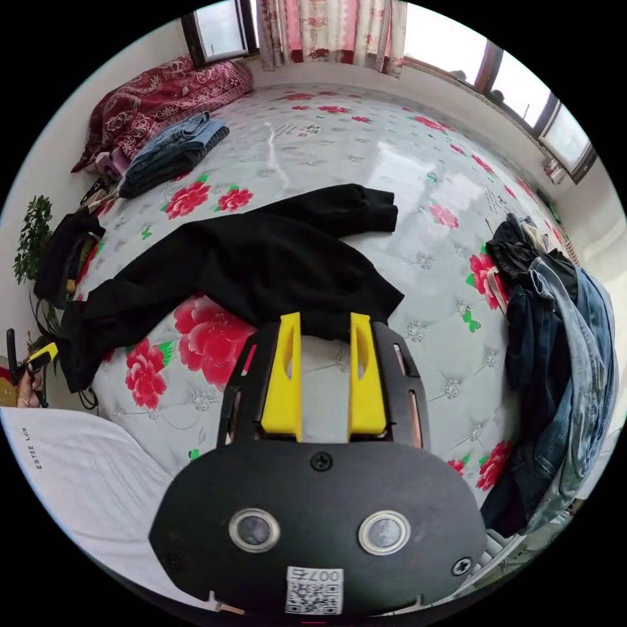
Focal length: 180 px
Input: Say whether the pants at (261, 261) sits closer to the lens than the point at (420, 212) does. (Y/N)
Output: Y
